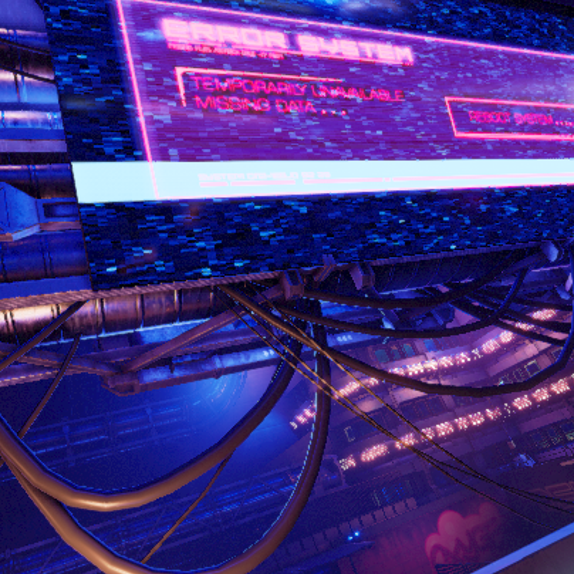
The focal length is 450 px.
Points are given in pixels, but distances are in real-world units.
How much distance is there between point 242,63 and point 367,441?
2966 cm

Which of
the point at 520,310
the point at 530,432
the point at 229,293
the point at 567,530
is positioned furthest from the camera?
the point at 530,432

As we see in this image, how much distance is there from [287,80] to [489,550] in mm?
32614

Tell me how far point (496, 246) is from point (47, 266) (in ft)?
21.0

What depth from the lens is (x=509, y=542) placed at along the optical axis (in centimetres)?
2980

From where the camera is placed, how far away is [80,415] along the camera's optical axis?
145ft

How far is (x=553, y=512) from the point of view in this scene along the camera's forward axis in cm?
2894

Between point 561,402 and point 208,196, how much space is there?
116 feet

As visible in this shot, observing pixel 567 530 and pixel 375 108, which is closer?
pixel 567 530

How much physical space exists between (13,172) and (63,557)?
2195 cm

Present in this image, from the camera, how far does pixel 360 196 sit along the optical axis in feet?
20.9

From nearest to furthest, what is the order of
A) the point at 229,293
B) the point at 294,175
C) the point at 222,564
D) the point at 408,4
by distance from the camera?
the point at 222,564
the point at 229,293
the point at 294,175
the point at 408,4

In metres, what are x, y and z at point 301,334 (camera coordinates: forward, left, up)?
(5.43, -0.16, -0.59)

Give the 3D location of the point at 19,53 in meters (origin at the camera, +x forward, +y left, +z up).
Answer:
(5.92, 3.50, 3.01)

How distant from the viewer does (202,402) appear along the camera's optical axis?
29776 mm

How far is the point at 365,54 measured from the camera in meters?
7.13

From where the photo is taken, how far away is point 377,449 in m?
30.8

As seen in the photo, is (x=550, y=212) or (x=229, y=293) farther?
(x=550, y=212)

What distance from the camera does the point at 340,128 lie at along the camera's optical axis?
6.54m

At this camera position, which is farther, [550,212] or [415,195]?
[550,212]

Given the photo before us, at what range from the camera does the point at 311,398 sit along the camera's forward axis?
35109 mm

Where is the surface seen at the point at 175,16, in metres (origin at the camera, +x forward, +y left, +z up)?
(5.81, 1.40, 3.29)

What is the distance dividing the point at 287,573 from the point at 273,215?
2108cm
